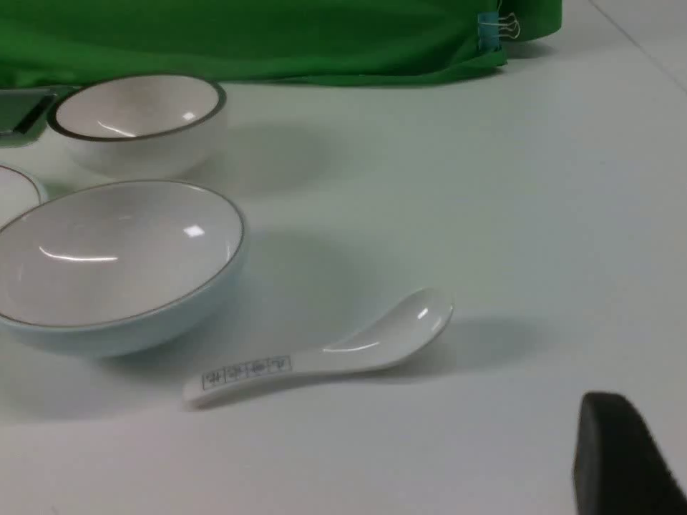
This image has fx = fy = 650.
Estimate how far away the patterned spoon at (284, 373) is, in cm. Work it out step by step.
True size ≈ 12.9 cm
Endpoints: (193, 409), (452, 310)
Size in pixels = √((452 − 193)² + (409 − 310)²) = 277 px
Depth = focal length × true size ÷ size in pixels = 650 × 12.9 ÷ 277 = 30.3 cm
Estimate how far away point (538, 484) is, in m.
0.271
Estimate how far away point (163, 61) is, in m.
0.597
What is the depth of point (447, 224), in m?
0.427
